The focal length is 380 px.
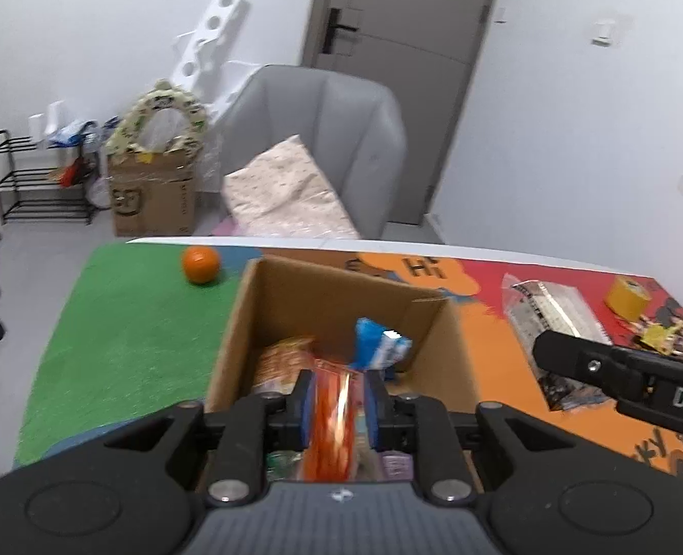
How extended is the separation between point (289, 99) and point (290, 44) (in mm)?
873

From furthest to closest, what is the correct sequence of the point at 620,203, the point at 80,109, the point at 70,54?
the point at 80,109 → the point at 70,54 → the point at 620,203

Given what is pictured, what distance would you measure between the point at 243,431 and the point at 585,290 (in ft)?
2.217

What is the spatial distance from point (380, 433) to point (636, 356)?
0.086 meters

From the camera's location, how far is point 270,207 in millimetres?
914

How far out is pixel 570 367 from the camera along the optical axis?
0.412ft

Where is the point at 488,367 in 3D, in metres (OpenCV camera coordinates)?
(0.159, 0.096, 0.380)

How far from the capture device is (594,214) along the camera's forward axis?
102.4 cm

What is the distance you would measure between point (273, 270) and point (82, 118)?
1882mm

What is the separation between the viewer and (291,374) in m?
0.253

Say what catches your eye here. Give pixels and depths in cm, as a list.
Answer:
- orange ball [201, 263]: 38.4 cm
- blue packet [379, 348]: 29.3 cm
- red snack bar [335, 423]: 13.0 cm
- grey chair [323, 141]: 97.8 cm
- orange packet [283, 360]: 26.8 cm
- open cardboard box [234, 336]: 22.2 cm

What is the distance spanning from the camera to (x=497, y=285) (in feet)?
1.703

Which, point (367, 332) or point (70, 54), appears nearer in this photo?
point (367, 332)

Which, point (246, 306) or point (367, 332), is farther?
point (367, 332)

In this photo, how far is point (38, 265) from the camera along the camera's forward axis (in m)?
1.329

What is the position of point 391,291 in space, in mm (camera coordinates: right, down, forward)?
(39, 11, 290)

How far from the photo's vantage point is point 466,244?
1796mm

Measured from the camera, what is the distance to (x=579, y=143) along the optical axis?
107.2 cm
